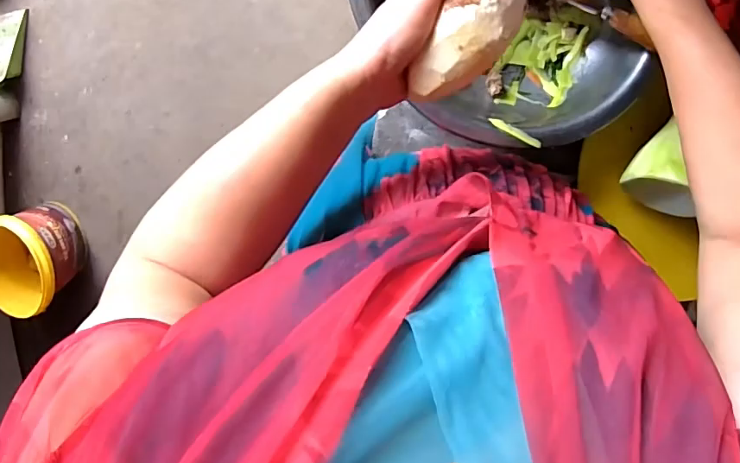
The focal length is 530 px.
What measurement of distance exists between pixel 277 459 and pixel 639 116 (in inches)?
24.34

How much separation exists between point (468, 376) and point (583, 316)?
0.206 feet

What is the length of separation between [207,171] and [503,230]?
0.662 feet

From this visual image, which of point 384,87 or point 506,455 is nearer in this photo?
point 506,455

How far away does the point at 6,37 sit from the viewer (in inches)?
55.20

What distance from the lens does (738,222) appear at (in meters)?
0.286

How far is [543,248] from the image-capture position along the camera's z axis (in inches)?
10.87

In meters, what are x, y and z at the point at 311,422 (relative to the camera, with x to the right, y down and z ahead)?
(-0.024, 0.074, 0.198)

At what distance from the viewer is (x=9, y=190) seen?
1.595 metres

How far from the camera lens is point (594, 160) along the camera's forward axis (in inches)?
25.64

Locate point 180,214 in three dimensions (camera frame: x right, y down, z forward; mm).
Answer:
(-129, -10, 346)

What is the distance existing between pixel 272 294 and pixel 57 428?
122 mm

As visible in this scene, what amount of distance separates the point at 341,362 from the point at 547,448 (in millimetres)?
93

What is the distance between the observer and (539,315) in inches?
9.47

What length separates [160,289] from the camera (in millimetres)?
322

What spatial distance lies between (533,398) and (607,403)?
3.3cm

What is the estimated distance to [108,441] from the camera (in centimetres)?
17.9

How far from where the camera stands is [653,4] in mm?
330

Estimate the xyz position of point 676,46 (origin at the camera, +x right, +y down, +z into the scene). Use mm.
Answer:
(220, -133, 323)
